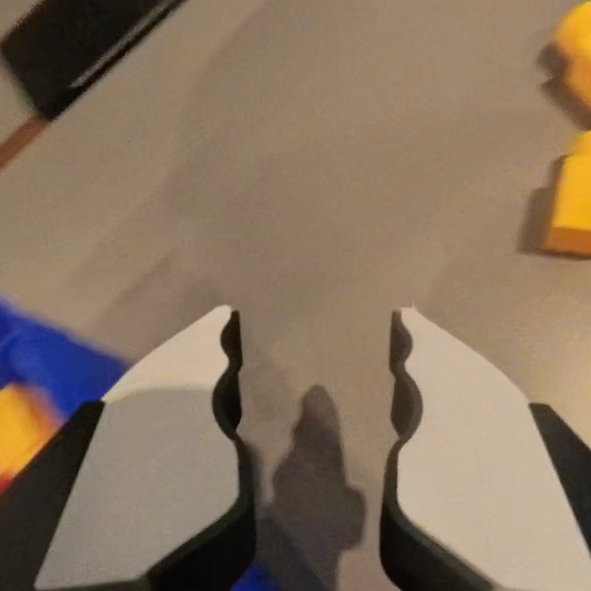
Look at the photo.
Operator: depth of the spot at (317,86) relative to the yellow block at (9,435), how much more
Robot: 82 mm
Operator: depth of the spot at (41,217) relative to the spot at (229,457), how much more
Robot: 310 mm
Operator: depth of the spot at (560,13) relative to the spot at (87,371), how much more
Robot: 41 mm
Operator: depth of the spot at (85,390) relative to the spot at (215,485), how much more
Robot: 166 mm
Operator: Give me the direct distance from the spot at (41,217) to the yellow block at (9,435).
Robot: 191 mm
Operator: How distant is the spot at (317,86) from the spot at (560,13)?
Robot: 151 mm
